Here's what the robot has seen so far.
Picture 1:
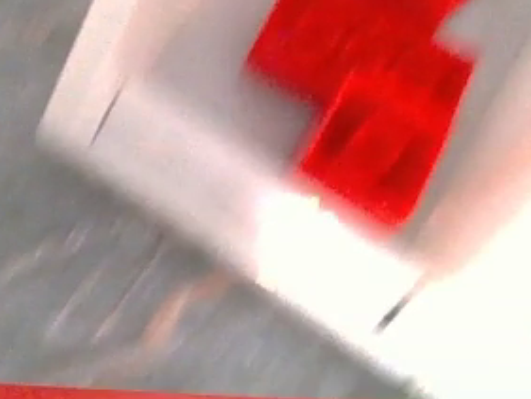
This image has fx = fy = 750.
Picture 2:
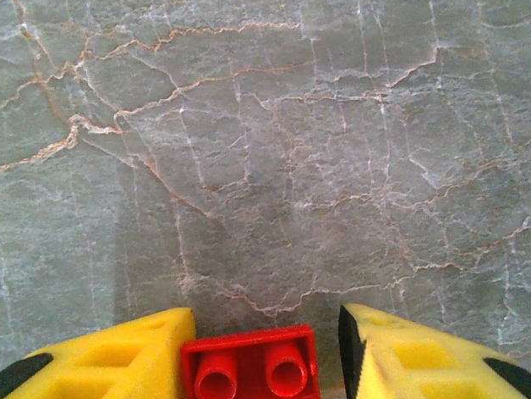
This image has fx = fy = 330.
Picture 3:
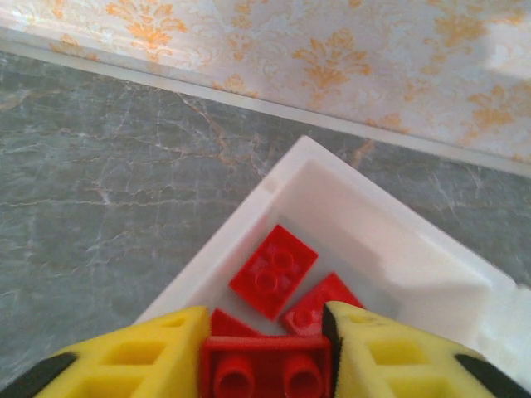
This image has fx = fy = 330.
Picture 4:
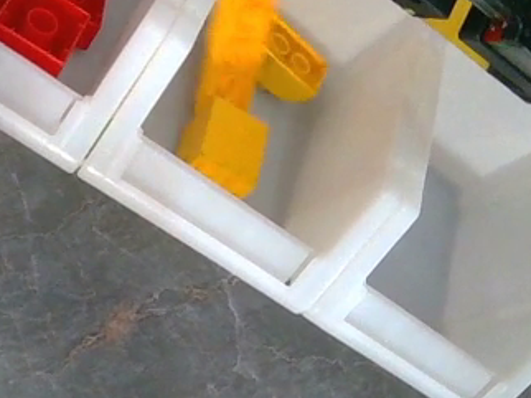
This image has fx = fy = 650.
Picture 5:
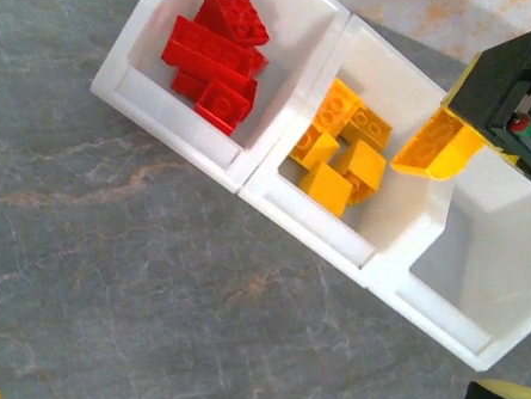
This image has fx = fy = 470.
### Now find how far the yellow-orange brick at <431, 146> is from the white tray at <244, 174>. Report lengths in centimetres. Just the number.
11.9

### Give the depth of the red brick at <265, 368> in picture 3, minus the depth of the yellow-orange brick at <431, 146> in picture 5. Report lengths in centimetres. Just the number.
-19.2

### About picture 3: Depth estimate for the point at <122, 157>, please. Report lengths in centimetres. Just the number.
23.3

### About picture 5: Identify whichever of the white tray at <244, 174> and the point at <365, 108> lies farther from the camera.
point at <365, 108>

